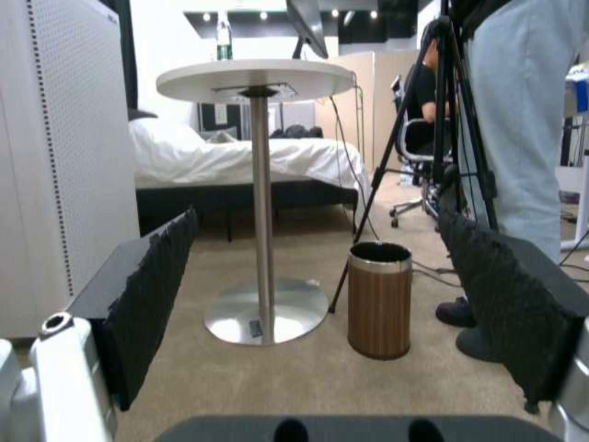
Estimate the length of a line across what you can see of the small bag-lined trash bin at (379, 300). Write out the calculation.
Actual size: about 19.0 cm
Opposite edges: (348, 300), (410, 301)
Size in pixels = sqrt((410 - 348)^2 + (301 - 300)^2) = 62 px
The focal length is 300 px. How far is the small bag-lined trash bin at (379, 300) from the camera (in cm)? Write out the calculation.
Depth = focal length * actual size / size in pixels = 300 * 19.0 / 62 = 91.9 cm
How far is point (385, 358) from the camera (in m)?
0.944
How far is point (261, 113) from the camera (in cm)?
111.2
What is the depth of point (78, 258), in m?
1.137
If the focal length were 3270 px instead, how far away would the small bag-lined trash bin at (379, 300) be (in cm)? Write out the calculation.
Depth = focal length * actual size / size in pixels = 3270 * 19.0 / 62 = 1002.1 cm
